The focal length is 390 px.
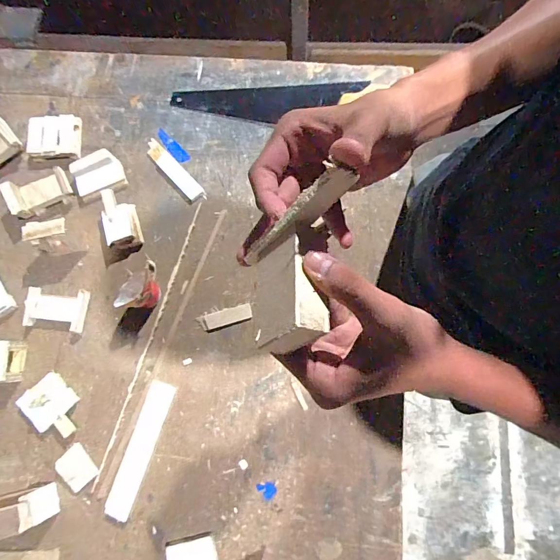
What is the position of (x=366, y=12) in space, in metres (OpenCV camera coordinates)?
(0.276, -0.857, 1.252)

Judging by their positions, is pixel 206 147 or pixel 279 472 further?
pixel 206 147

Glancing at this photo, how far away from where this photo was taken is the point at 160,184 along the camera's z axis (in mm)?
676

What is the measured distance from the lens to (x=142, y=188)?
2.228ft

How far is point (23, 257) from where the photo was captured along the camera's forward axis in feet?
2.222

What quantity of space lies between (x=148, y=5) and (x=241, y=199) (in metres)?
0.989

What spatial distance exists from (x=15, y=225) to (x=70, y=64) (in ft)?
1.034

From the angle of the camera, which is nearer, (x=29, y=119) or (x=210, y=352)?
(x=210, y=352)

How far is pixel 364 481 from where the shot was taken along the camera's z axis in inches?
23.11

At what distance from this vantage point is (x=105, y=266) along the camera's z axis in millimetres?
672

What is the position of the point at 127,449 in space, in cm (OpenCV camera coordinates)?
(-23.6, 26.3, 60.5)

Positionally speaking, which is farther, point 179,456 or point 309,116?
point 179,456

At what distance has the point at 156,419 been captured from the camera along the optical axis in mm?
607

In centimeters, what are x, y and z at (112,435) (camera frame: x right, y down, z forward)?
(-26.1, 24.2, 60.8)

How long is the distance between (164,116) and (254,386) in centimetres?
49.3

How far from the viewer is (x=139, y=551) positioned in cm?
58.2

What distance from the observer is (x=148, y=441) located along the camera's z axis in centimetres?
60.4

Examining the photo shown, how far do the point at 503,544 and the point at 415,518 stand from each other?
27.7 cm

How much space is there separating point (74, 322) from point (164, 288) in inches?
5.98

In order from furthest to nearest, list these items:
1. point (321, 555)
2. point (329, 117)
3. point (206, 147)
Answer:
point (206, 147)
point (321, 555)
point (329, 117)

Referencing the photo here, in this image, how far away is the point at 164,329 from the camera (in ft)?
2.070

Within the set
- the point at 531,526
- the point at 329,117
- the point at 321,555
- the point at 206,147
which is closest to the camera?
the point at 329,117

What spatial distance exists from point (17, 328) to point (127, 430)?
0.248 m
